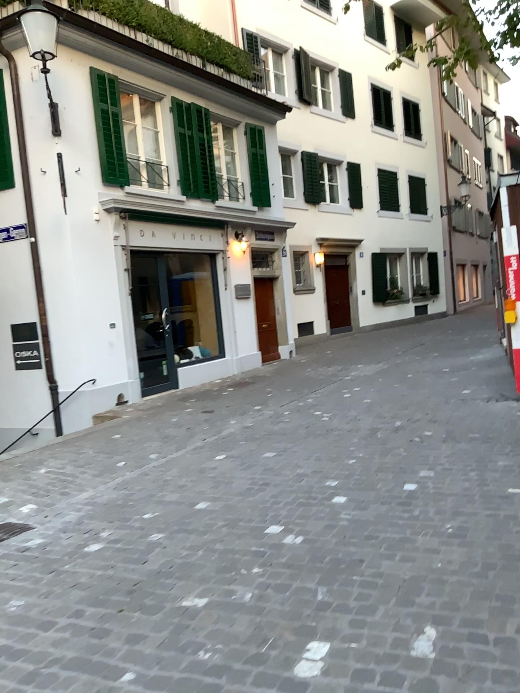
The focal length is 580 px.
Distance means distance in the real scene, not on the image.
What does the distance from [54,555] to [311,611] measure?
182cm

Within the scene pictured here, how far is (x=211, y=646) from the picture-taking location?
234cm

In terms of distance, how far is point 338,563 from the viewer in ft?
9.73

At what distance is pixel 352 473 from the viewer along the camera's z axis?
4.42 metres

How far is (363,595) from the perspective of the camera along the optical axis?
2609mm

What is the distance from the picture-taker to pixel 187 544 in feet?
11.4

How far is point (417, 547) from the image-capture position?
3059 mm

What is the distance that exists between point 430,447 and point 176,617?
2.89 m

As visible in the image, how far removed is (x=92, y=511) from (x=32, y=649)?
190 cm

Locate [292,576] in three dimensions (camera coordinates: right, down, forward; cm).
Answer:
(17, 118, 288)

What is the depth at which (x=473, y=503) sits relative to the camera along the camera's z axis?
356cm

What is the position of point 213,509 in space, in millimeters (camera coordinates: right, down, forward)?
(-317, 1202, 4078)

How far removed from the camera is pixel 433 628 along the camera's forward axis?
230 centimetres

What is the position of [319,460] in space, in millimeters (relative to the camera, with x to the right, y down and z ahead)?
(515, 1029, 4891)

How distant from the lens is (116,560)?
3354 millimetres
